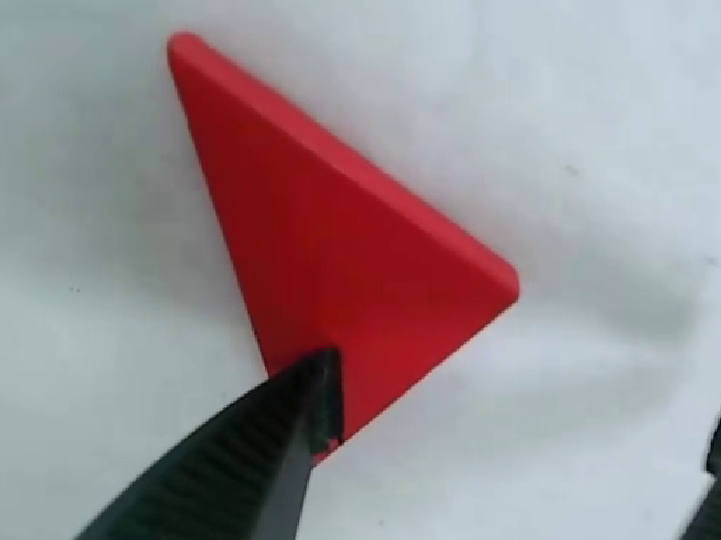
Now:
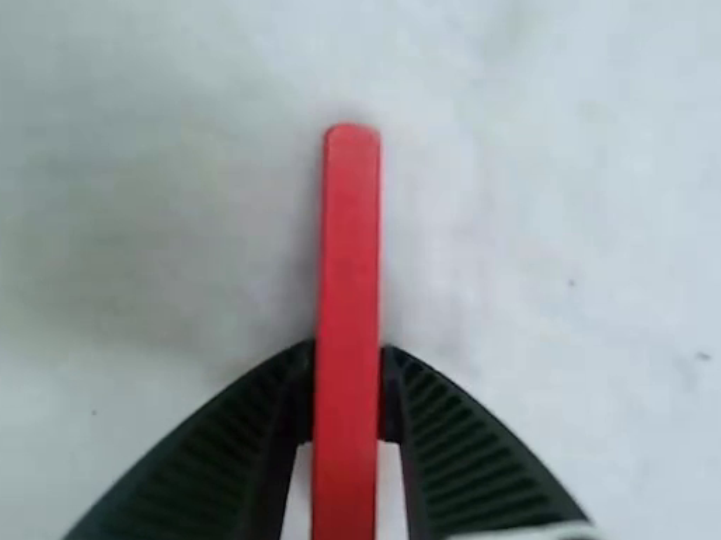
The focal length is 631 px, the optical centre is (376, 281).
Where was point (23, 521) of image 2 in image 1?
out of view
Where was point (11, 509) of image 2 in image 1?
out of view
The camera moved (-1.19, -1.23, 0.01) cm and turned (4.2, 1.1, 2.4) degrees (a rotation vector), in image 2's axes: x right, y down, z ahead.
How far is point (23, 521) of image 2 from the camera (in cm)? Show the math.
Match in image 1: out of view, so can't triangulate
Depth ≈ 14.4 cm
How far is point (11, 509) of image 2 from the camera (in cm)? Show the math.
Match in image 1: out of view, so can't triangulate
Depth ≈ 14.2 cm
